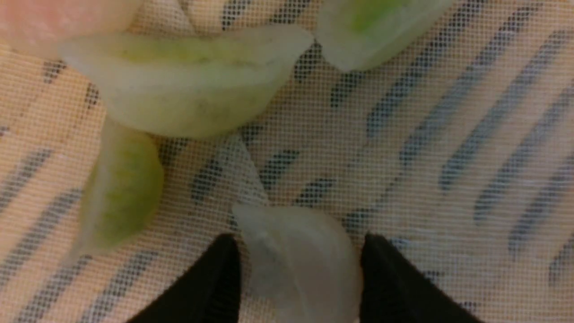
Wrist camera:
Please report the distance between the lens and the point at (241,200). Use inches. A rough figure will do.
4 in
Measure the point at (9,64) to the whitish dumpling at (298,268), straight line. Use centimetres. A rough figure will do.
10 cm
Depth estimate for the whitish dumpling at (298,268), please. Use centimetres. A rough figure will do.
11 cm
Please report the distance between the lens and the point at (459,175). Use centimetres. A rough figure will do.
12 cm
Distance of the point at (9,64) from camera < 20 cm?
yes
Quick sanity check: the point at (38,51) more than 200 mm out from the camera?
no
